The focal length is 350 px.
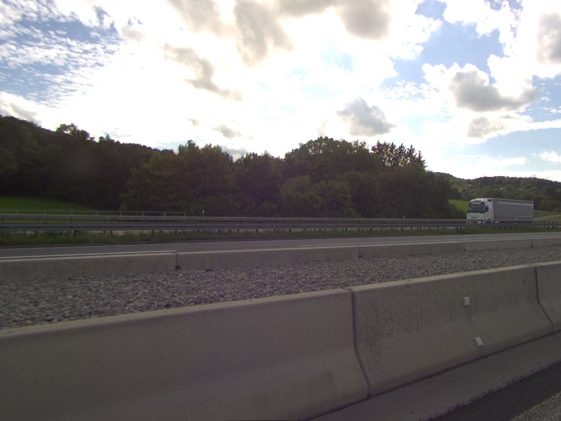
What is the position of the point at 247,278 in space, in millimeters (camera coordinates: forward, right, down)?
(4379, -428, 825)

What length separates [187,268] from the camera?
4.71 metres

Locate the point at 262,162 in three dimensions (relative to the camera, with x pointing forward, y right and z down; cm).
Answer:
(4544, -239, -604)

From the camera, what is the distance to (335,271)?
5.06 m

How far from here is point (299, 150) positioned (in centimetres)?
7263

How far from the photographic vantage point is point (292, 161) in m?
71.3

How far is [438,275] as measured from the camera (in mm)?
5078

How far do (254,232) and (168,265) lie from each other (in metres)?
17.1

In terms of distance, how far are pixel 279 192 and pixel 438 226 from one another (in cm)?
1985

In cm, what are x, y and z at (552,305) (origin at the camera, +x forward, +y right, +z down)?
(508, 387, 131)

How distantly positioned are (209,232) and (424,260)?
50.9ft

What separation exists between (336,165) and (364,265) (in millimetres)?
71881

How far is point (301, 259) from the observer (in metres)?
5.84

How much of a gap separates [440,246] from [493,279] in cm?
384

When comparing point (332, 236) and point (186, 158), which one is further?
point (186, 158)

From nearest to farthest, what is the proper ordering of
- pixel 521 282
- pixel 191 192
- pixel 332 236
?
pixel 521 282, pixel 332 236, pixel 191 192

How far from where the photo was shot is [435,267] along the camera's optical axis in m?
5.68

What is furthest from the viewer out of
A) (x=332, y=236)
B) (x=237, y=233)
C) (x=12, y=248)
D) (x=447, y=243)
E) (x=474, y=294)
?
(x=332, y=236)

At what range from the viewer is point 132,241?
17673 millimetres

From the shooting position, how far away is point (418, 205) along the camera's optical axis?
59275 millimetres

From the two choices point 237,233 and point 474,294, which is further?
point 237,233

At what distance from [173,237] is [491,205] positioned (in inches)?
1920

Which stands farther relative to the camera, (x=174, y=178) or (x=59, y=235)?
(x=174, y=178)
